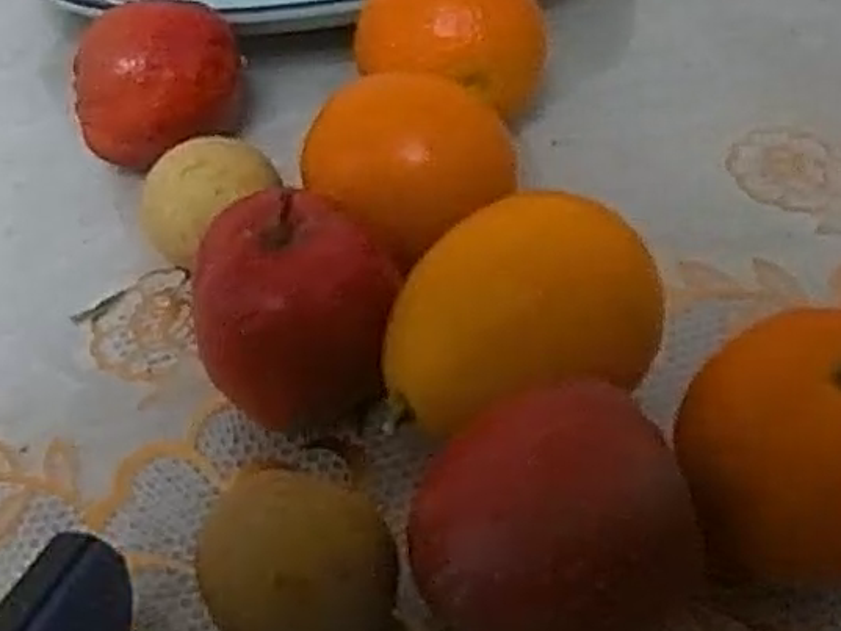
Q: What's the distance from my viewpoint to the red apple seen at <292, 285>? Answer in meters.
A: Approx. 0.12 meters
Q: Wider than 0.055 meters? I mean the red apple seen at <292, 285>. (yes/no)
A: No
